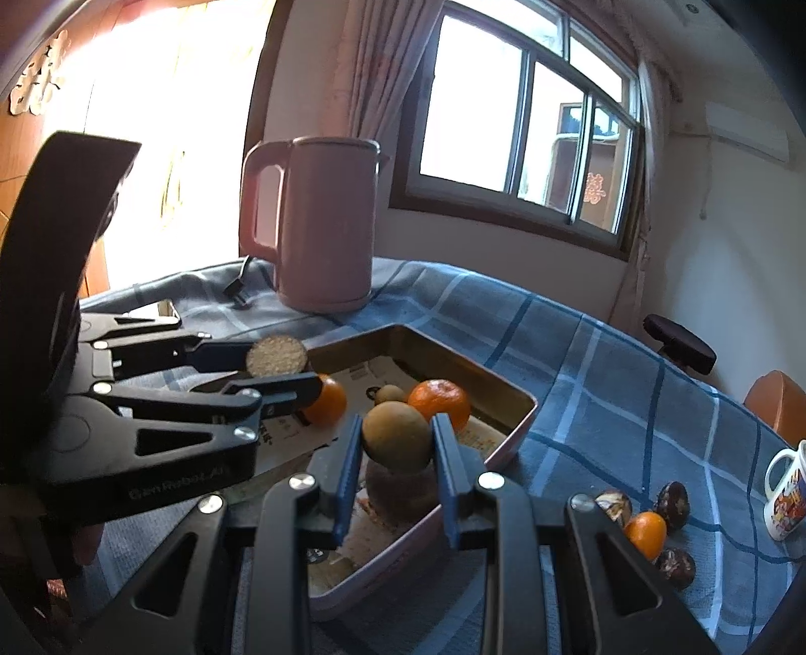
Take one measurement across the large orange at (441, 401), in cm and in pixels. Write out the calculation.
True span ≈ 4.6 cm
Edge pixels: (412, 390), (470, 413)
Span in the image = √((470 − 412)² + (413 − 390)²) = 62 px
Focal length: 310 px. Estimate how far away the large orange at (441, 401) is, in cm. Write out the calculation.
Distance from the camera = focal length × true span / span in the image = 310 × 4.6 / 62 = 23.0 cm
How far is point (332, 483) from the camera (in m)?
0.078
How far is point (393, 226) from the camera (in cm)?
113.2
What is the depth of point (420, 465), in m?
0.103
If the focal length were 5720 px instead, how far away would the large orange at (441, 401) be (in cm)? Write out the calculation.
Distance from the camera = focal length × true span / span in the image = 5720 × 4.6 / 62 = 424.4 cm
